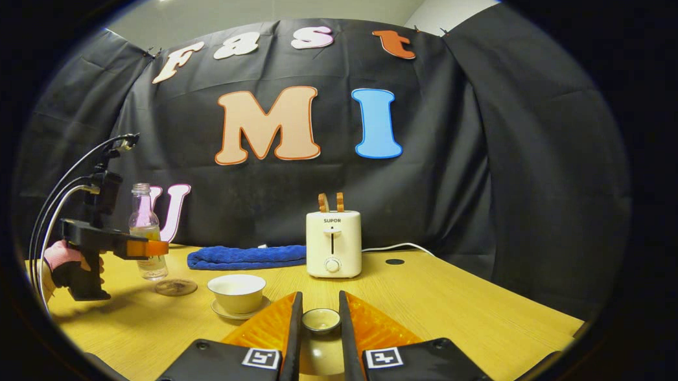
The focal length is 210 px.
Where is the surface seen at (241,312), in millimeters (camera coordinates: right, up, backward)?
(-138, -197, -225)

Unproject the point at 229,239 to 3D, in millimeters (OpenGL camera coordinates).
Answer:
(-421, -210, -702)

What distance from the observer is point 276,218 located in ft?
2.357

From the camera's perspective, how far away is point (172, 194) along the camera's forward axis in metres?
0.668

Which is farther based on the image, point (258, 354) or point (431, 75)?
point (431, 75)

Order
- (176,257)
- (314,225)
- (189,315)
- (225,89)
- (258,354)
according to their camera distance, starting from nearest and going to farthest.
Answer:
1. (258,354)
2. (189,315)
3. (314,225)
4. (176,257)
5. (225,89)

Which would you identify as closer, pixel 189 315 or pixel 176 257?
pixel 189 315

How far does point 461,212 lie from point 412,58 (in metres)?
0.843

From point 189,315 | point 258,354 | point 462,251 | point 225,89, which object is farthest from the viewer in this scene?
point 225,89

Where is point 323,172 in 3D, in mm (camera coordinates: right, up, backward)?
(-54, 73, -712)

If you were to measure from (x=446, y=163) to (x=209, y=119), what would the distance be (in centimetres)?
93.4

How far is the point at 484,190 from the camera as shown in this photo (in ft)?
2.025

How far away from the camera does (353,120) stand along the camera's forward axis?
0.725 m

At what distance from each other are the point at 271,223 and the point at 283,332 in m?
0.674

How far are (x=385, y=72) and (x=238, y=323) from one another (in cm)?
102.6

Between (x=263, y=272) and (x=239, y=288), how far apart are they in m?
0.231

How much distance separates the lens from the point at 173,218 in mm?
635

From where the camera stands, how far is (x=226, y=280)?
26.7cm

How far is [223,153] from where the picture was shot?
0.684 m

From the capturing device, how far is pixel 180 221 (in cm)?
67.5

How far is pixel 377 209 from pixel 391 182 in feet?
0.376

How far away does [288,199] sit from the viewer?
0.714m
